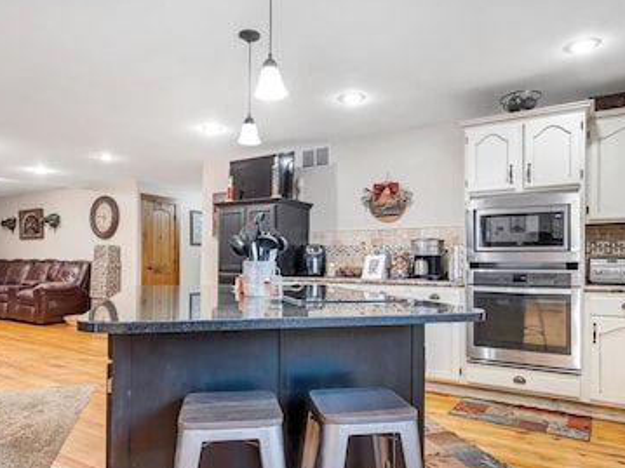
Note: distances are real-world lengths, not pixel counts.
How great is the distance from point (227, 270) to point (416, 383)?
3.21 metres

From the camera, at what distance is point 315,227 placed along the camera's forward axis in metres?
4.78

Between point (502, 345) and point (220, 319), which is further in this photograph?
point (502, 345)

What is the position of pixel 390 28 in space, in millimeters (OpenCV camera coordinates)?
(399, -1051, 2551)

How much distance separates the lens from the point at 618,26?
255cm

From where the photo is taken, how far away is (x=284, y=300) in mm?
1856

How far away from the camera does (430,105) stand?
12.2 ft

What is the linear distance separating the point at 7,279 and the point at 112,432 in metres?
8.31

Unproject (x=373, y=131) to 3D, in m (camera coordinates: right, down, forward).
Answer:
(0.55, -0.92, 4.43)

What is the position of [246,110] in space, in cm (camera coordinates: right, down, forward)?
(-53, -97, 385)

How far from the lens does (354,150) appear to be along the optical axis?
4633mm

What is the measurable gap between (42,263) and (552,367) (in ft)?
25.9

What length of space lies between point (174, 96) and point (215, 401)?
9.01 feet

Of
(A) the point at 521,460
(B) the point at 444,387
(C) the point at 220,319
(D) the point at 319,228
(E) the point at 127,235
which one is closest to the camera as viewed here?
(C) the point at 220,319

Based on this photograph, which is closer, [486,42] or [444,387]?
[486,42]

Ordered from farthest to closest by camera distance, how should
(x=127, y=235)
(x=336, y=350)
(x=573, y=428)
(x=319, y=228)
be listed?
(x=127, y=235), (x=319, y=228), (x=573, y=428), (x=336, y=350)

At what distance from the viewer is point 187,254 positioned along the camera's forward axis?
29.3 feet

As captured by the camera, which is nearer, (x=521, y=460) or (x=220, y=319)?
(x=220, y=319)

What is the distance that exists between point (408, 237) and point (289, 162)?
1.40 metres

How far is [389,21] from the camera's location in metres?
2.48

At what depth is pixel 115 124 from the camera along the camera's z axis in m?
4.32

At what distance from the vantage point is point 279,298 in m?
1.90

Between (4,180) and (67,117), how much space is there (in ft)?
13.6
